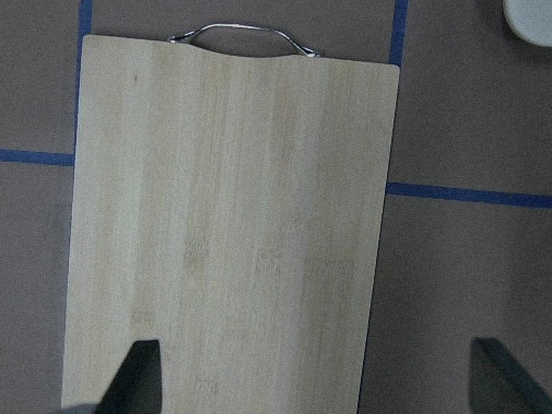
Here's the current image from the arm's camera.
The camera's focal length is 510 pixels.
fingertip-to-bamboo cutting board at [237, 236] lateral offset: 4.1 cm to the left
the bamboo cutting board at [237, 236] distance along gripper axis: 23.8 cm
